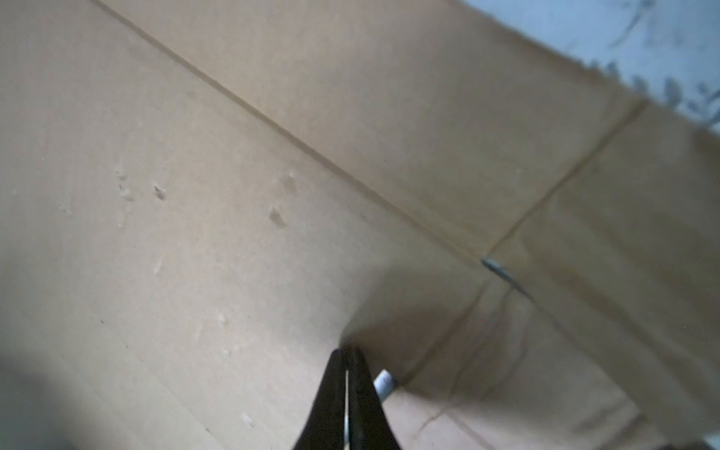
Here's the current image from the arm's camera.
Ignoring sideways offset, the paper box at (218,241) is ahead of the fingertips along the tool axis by 4 cm.
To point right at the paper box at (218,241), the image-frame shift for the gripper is up.
